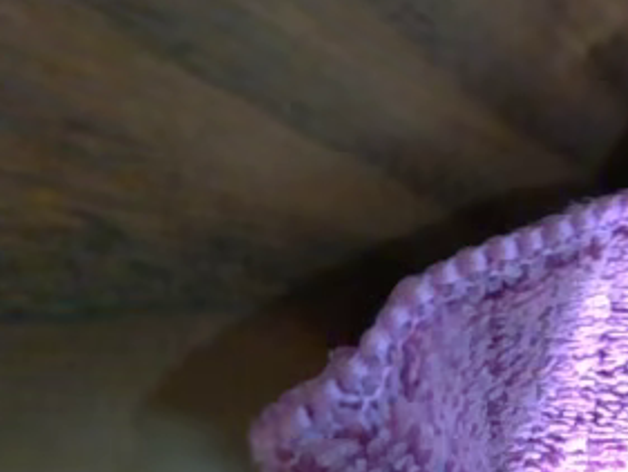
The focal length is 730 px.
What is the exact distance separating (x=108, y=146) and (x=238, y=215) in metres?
0.012

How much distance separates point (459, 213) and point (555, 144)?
0.013 m

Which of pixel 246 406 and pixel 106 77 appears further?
pixel 246 406

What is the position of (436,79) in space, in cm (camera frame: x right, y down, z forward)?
(1.0, -1.3, 6.0)

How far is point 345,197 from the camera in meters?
0.063

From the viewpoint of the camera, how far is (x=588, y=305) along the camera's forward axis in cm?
7.9

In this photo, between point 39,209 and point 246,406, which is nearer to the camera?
point 39,209

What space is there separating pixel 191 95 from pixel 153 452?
1.38 inches

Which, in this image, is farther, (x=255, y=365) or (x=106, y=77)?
(x=255, y=365)

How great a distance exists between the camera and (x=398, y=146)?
0.062 m

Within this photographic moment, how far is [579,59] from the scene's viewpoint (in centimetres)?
6.8

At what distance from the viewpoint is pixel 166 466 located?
7.1 cm

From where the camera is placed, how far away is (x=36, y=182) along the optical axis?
4.9 centimetres

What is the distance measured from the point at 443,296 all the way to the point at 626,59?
0.032 metres

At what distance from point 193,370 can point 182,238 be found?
0.014 metres

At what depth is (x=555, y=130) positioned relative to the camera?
0.072 meters

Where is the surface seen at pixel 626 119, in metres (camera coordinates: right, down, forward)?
(0.035, -0.013, 0.078)

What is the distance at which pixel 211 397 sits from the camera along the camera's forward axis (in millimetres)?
68

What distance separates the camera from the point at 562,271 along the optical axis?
0.244 ft

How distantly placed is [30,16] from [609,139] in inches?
2.35

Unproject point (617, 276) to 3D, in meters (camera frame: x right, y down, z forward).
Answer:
(0.034, 0.004, 0.077)
